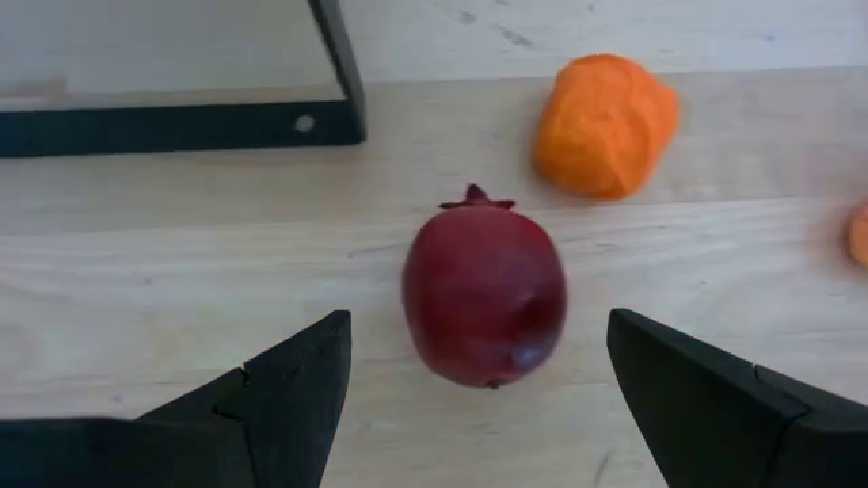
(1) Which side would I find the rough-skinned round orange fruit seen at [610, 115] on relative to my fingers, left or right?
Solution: right
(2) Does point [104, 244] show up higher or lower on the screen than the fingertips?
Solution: higher
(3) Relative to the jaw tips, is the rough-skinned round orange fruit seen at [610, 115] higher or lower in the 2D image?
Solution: higher
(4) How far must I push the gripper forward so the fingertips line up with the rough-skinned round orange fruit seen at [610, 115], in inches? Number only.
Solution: 1.3
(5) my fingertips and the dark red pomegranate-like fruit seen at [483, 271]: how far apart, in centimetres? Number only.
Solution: 1.5
